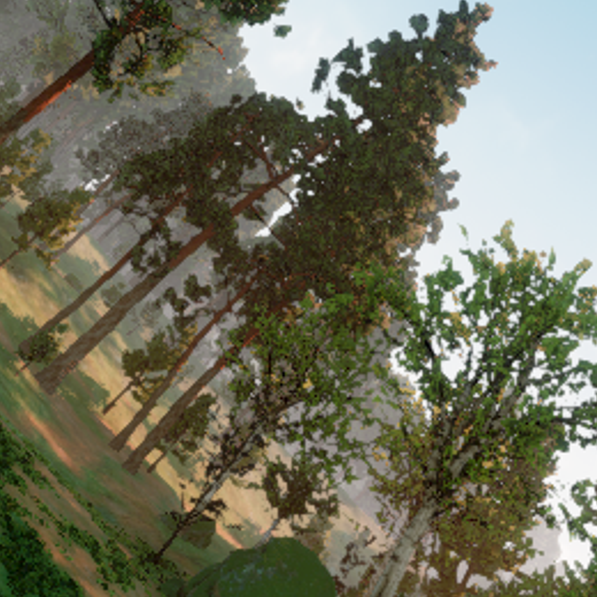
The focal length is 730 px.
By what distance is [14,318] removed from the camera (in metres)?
55.1

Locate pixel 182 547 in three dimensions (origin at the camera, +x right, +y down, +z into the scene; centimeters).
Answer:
(-555, 1171, 4157)

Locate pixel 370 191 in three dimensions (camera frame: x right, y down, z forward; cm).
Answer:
(520, -784, 5126)

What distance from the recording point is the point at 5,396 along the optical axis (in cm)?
4117

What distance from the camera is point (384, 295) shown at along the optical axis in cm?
3896

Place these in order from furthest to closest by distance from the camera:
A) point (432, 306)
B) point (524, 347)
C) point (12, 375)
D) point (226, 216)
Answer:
point (226, 216)
point (12, 375)
point (432, 306)
point (524, 347)

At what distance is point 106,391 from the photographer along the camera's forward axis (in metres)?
63.2

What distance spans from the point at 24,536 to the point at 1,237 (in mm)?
48498

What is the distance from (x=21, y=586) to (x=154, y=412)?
2232 inches

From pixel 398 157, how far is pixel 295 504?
23857 millimetres

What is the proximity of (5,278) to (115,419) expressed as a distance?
1379 centimetres

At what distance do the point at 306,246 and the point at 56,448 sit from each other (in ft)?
59.3

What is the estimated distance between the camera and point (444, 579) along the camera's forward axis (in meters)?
64.0

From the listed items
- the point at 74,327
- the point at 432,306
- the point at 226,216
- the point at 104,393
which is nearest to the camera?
the point at 432,306

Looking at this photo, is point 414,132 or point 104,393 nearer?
point 414,132

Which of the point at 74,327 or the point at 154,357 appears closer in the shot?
the point at 154,357

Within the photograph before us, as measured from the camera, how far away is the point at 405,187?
51681 mm

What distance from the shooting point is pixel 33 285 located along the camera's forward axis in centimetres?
6340

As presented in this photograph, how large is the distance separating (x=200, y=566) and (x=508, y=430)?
16492 mm

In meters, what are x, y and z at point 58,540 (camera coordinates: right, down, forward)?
(-6.95, 6.68, 24.81)

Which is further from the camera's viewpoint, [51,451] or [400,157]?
[400,157]

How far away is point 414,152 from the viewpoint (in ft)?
171

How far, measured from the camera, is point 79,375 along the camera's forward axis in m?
59.8
